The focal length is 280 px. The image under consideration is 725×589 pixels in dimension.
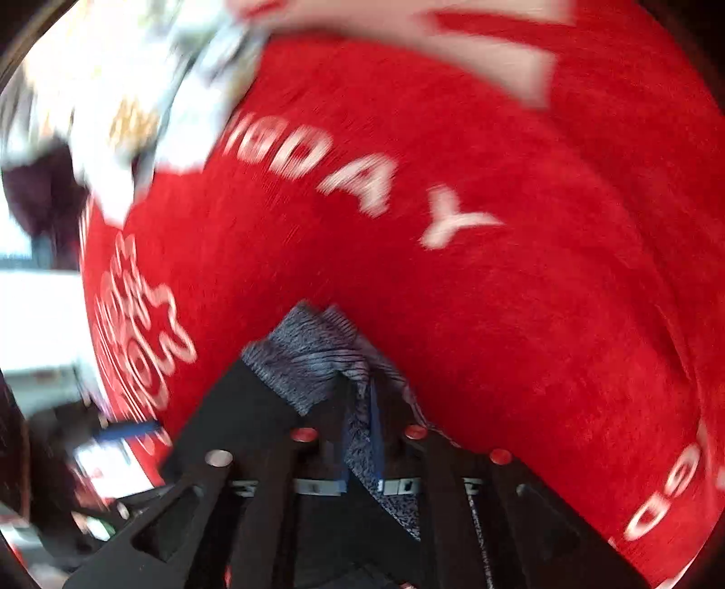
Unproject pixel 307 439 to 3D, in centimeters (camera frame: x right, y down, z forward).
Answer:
(-1.3, 3.5, 6.9)

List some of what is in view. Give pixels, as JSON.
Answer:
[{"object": "waistband", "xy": [308, 363]}]

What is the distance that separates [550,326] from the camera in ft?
0.250

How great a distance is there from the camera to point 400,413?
0.260 ft

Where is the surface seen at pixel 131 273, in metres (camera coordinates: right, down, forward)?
(-0.162, -0.025, 0.151)

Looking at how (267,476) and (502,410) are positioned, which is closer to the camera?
(267,476)

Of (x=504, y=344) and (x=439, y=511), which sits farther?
(x=504, y=344)

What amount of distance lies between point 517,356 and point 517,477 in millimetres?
41

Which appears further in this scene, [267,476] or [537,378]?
[537,378]

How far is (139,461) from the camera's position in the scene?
0.172m

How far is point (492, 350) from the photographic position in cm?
8.4

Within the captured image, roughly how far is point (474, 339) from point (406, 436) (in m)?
0.038

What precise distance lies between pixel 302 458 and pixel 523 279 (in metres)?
0.085

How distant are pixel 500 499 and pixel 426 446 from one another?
0.026m

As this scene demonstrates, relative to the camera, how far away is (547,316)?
0.076 metres

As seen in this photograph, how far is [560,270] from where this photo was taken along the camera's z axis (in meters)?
0.073

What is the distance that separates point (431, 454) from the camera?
2.54 inches

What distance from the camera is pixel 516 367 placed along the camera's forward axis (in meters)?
0.082
